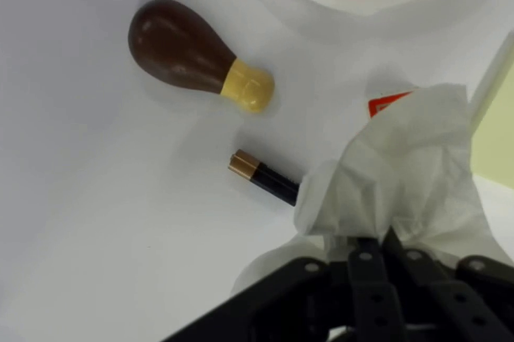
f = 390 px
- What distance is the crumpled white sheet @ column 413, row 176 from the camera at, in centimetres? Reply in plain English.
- Looks like 14.9 centimetres.
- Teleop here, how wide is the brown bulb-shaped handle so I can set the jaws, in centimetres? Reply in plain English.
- The brown bulb-shaped handle: about 3.6 centimetres.
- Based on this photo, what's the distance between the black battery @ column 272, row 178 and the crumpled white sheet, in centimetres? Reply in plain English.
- ~10.4 centimetres
